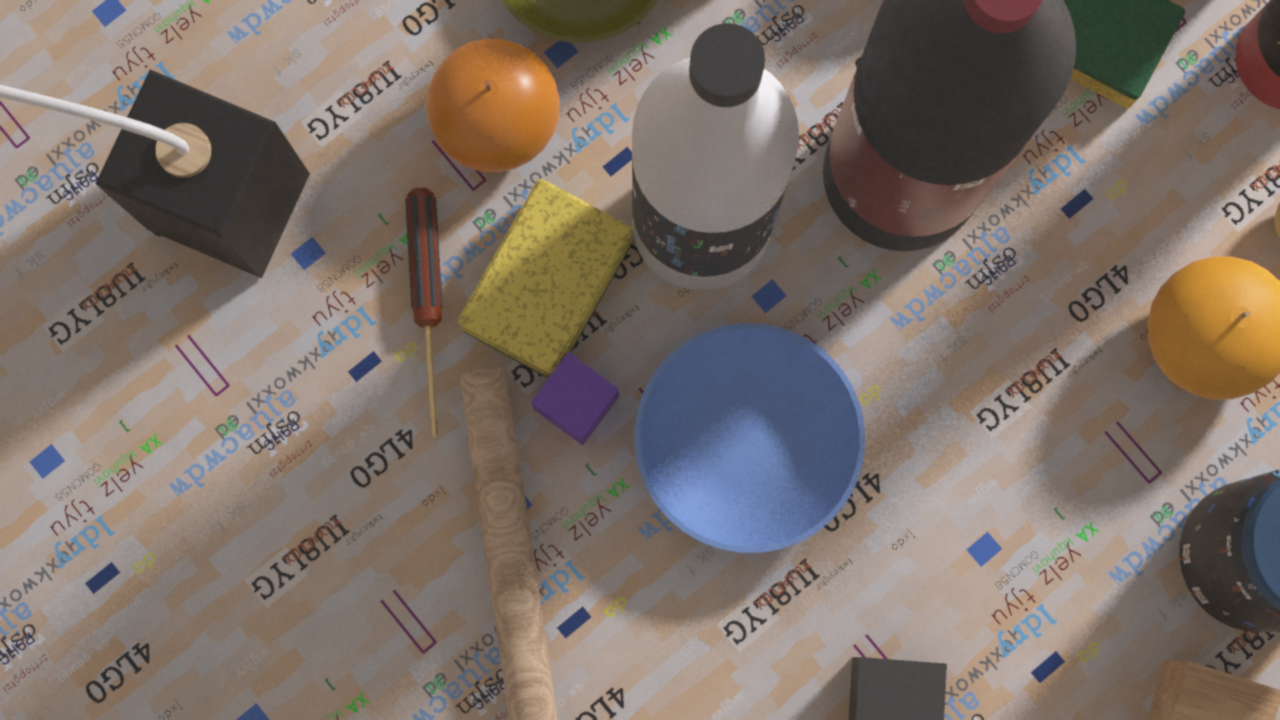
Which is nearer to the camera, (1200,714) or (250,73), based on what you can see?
(1200,714)

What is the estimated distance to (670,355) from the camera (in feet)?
3.453

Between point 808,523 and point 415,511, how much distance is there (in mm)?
209

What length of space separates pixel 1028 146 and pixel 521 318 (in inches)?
11.63

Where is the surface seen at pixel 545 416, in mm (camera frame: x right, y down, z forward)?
(-50, 30, 1066)

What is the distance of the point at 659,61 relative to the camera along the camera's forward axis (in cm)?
110.7

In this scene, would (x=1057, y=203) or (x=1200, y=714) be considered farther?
(x=1057, y=203)

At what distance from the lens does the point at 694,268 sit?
1.029 m

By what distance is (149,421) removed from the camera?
1077 millimetres

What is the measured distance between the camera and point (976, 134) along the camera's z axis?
85.8 cm

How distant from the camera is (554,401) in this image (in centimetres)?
104.6

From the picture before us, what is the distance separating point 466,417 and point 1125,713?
0.381 meters

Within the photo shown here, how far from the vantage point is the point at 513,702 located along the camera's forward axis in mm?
1034

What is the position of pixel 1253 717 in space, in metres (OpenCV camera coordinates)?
(0.308, 0.180, 1.008)

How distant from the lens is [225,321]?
108.5 centimetres

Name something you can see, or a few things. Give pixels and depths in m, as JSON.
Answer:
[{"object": "bowl", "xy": [749, 437], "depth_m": 1.073}, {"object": "screwdriver", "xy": [425, 274], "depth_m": 1.073}]

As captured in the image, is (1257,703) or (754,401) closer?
(1257,703)

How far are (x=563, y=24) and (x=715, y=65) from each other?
1.051 ft
